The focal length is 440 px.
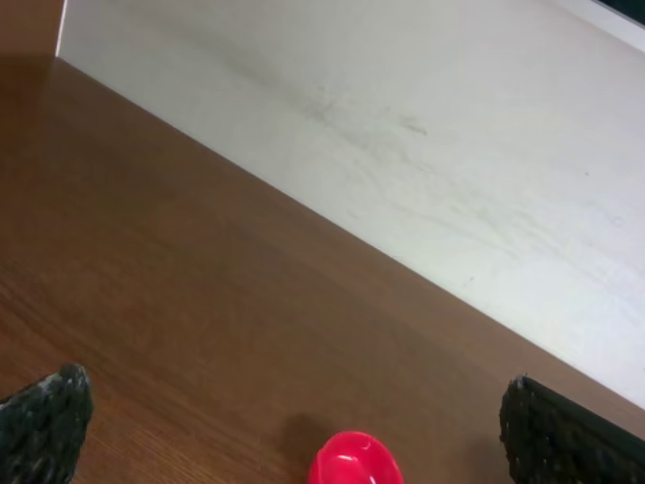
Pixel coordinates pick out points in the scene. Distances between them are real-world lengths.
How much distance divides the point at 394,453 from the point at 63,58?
0.687 meters

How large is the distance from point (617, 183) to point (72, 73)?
0.737 meters

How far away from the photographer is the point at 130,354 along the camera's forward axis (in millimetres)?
290

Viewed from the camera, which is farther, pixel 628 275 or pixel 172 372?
pixel 628 275

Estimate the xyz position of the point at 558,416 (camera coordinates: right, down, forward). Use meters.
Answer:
(0.041, 0.030, 0.078)

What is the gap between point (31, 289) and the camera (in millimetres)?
291

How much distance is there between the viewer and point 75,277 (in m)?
0.318

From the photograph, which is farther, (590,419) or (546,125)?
(546,125)

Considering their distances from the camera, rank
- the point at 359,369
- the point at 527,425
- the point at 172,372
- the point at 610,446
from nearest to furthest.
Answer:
the point at 610,446 → the point at 527,425 → the point at 172,372 → the point at 359,369

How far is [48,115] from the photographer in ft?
1.578

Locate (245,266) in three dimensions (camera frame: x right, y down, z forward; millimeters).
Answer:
(-77, 24, 438)

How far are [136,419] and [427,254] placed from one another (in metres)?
0.467

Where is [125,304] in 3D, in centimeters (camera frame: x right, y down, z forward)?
(-14.8, 4.7, 32.2)

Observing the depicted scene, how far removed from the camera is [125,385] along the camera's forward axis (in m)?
0.270

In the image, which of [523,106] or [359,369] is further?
[523,106]

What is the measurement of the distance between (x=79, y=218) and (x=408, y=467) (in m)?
0.336

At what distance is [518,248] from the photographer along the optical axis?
1.981ft

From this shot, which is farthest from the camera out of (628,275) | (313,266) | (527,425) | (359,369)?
(628,275)

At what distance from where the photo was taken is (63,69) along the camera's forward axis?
1.969ft

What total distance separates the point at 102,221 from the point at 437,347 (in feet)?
1.208

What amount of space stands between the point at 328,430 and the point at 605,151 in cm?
47.0

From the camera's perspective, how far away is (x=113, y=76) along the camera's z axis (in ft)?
2.094

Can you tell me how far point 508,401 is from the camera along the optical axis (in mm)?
95
